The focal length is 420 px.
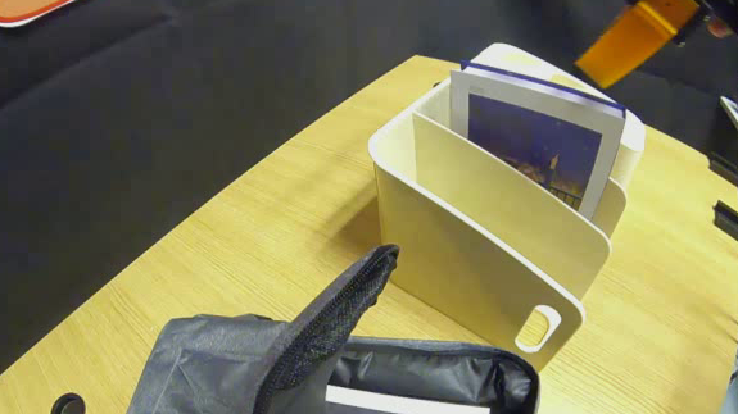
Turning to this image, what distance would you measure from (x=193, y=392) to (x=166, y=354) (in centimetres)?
6.7

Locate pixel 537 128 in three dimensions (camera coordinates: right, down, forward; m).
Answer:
(0.162, -0.086, 0.358)

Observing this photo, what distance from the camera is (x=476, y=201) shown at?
42.8 centimetres

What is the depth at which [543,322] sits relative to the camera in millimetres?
423

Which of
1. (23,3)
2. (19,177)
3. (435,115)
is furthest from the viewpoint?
(435,115)

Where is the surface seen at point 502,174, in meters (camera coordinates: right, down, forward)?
(0.131, -0.038, 0.383)

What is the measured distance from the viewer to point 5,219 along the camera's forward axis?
0.30 metres

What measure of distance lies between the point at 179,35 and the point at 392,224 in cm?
33.7

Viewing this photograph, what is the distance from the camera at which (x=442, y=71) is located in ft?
2.90

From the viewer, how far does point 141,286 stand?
18.76 inches

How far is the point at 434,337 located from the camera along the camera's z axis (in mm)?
421

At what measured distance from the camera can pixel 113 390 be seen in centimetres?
36.0

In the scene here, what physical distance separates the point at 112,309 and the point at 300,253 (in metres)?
0.27

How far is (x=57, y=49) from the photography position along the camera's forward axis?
0.28 metres

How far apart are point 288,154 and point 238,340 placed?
379 millimetres

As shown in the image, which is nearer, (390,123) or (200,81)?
(390,123)

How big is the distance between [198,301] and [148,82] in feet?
1.02

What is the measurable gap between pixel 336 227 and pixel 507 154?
254 mm

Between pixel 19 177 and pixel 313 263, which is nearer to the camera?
pixel 19 177

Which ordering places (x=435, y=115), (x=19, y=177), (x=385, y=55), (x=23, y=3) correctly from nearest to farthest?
(x=23, y=3), (x=19, y=177), (x=435, y=115), (x=385, y=55)

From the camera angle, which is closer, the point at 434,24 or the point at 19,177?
the point at 19,177

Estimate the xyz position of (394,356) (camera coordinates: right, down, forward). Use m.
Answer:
(0.030, 0.154, 0.359)

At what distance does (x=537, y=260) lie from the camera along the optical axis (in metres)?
0.42
